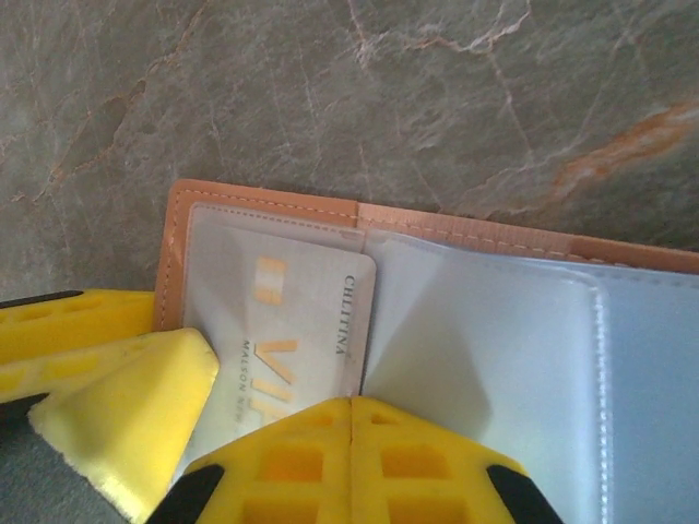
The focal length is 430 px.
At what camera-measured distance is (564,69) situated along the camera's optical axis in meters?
0.071

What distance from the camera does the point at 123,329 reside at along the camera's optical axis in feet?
0.390

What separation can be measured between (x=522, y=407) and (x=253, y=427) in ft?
0.218

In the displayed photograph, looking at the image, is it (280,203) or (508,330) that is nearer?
(508,330)

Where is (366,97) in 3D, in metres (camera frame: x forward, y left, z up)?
(0.093, -0.003, 0.035)

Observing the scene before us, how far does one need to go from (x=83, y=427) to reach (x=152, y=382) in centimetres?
1.6

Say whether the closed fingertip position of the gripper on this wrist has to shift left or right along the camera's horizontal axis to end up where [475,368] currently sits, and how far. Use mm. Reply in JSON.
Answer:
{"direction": "right", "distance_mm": 22}

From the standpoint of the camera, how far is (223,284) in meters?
0.111

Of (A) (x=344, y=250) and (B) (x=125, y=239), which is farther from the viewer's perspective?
(B) (x=125, y=239)

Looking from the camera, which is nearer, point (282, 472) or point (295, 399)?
point (282, 472)

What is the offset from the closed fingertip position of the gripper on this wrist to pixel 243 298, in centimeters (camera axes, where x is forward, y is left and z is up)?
(1.4, 2.8, 2.5)

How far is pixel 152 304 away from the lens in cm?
12.5

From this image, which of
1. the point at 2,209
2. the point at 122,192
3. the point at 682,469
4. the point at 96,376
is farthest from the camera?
the point at 2,209

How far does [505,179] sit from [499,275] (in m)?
0.018

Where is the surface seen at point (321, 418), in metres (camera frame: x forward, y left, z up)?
(0.080, 0.006, -0.030)

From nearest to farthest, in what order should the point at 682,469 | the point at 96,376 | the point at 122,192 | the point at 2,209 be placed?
the point at 682,469 → the point at 96,376 → the point at 122,192 → the point at 2,209

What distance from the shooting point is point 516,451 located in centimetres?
7.4

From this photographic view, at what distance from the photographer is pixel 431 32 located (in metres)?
0.084

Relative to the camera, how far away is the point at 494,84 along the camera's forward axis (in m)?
0.078

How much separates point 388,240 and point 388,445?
39mm

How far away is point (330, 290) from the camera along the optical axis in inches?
3.71

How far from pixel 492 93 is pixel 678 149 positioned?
0.101 feet

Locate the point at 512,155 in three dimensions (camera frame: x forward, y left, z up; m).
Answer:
(0.077, -0.029, 0.019)

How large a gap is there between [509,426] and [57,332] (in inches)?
4.42

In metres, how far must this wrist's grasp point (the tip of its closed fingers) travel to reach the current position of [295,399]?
0.016

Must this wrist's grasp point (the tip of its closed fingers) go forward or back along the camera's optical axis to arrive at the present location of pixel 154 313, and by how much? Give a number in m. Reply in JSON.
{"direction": "forward", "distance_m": 0.031}

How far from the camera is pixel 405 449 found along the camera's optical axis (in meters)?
0.071
